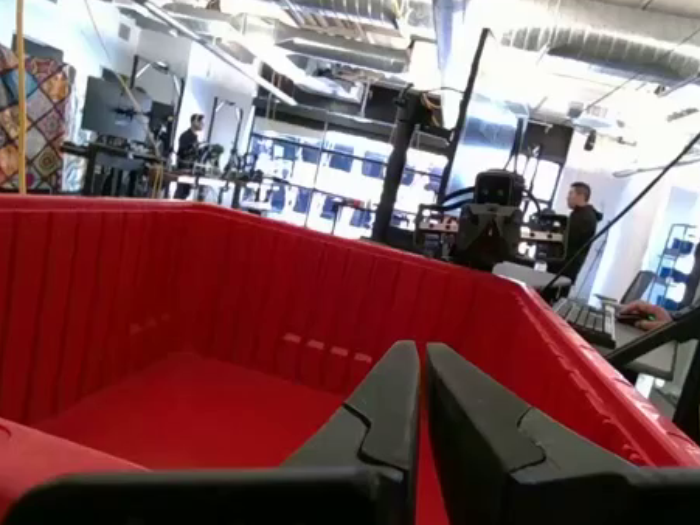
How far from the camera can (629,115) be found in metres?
5.195

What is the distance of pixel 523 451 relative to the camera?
6.1 centimetres

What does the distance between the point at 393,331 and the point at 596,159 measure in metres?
5.673

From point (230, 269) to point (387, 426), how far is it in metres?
0.545

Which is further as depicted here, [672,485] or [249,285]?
[249,285]

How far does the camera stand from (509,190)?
62.7cm

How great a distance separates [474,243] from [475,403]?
51.7cm

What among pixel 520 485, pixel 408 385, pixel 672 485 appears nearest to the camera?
pixel 672 485

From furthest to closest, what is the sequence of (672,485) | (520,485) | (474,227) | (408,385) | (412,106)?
1. (412,106)
2. (474,227)
3. (408,385)
4. (520,485)
5. (672,485)

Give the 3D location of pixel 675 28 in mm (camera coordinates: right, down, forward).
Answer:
(2580, -1851, 3870)

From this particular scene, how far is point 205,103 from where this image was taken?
5.960m

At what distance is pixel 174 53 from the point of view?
5933mm

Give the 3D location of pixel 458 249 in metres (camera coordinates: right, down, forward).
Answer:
(0.130, -0.016, 0.595)

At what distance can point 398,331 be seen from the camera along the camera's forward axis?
0.576 meters

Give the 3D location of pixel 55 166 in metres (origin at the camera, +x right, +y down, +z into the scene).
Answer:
(-2.773, -0.897, 4.832)

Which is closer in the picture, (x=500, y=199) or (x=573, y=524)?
(x=573, y=524)

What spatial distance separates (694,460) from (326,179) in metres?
5.682

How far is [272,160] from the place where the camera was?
229.68 inches

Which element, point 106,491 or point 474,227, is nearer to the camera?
point 106,491

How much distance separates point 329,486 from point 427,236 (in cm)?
62.7

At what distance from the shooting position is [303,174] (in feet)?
18.979

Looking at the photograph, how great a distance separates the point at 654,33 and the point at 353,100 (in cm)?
312.0

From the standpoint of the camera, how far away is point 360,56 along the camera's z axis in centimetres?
580.1
